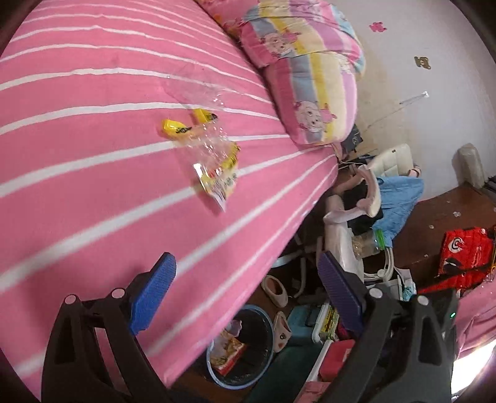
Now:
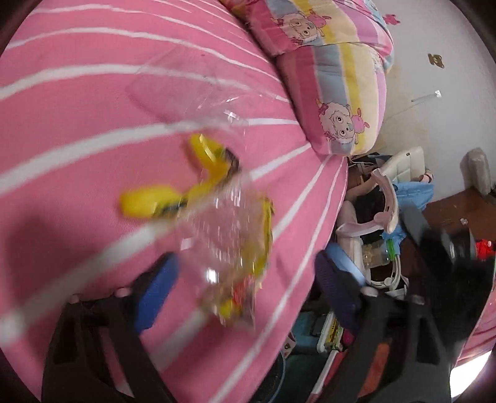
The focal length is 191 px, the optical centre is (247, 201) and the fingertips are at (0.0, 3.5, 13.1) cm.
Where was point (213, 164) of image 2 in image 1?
[204, 120]
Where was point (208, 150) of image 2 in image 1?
[202, 114]
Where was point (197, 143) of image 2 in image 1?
[197, 111]
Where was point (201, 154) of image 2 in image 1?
[198, 116]
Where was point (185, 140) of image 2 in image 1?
[191, 112]
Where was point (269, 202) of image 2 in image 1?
[236, 145]
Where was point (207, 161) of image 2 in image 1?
[201, 119]
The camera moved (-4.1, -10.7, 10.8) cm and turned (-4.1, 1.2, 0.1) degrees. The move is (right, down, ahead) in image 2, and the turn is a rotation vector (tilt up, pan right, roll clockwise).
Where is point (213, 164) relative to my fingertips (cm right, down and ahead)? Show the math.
In image 1: (204, 120)
Lens distortion: too large to triangulate
Estimated depth ≈ 13.1 cm
Right of the camera = (x − centre x) × depth / focal length = (213 − 247) × 13.1 / 191 = -2.3 cm
Down from the camera = (y − centre y) × depth / focal length = (164 − 201) × 13.1 / 191 = -2.5 cm
Offset = (right, down, depth) − fingertips = (-2.3, -2.5, 13.1) − (0.0, 3.5, 13.1) = (-2.3, -6.0, 0.0) cm
Between the fingers? no
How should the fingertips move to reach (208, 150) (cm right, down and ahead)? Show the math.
In image 1: (202, 114)
Lens distortion: too large to triangulate
Estimated depth ≈ 13.2 cm
Right of the camera ≈ -2.8 cm
Down from the camera ≈ -3.7 cm
Offset = (right, down, depth) − fingertips = (-2.8, -3.7, 13.2) − (0.0, 3.5, 13.1) = (-2.8, -7.2, 0.1) cm
Between the fingers? no
